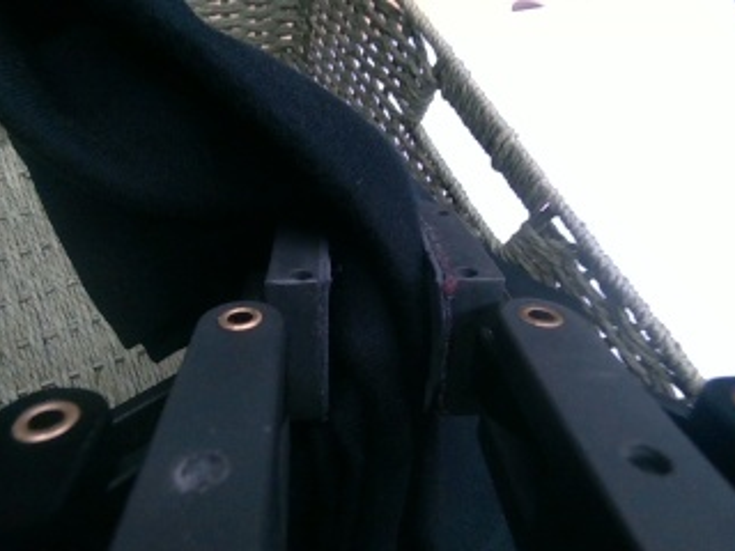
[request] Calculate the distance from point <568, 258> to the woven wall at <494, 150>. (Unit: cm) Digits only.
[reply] 5.6
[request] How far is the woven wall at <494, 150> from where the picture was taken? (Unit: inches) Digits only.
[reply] 8.7
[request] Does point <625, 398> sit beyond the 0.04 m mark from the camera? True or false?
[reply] true
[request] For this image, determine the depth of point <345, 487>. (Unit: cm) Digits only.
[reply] 8.7
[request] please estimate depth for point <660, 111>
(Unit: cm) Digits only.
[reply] 46.1
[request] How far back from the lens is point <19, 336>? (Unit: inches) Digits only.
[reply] 9.1
